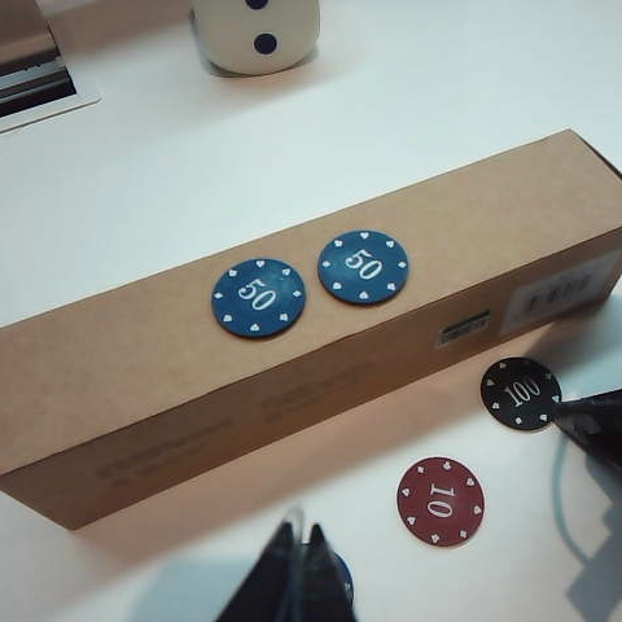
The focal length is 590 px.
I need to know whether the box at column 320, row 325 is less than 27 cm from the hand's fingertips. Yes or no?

yes

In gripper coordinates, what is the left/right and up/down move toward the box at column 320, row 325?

left 0.6 cm, down 4.0 cm

